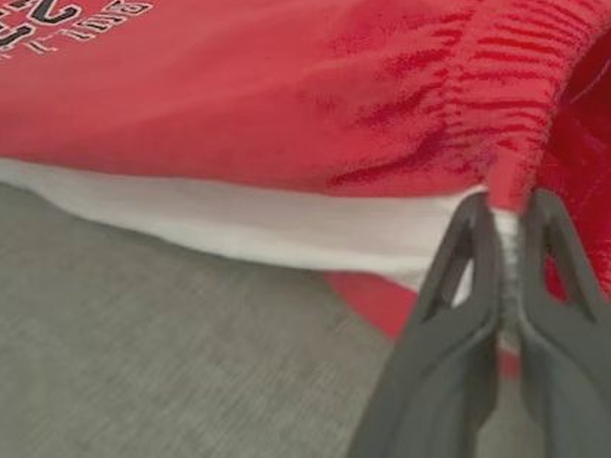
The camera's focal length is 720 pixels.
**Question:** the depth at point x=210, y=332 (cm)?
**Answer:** 16.9

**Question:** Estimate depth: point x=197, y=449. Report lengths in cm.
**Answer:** 14.7

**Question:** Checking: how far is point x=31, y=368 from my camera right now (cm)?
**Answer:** 18.1

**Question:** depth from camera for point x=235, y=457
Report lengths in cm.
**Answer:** 14.2

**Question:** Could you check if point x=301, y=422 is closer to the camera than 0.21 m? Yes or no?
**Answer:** Yes

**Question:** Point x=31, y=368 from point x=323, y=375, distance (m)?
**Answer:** 0.069

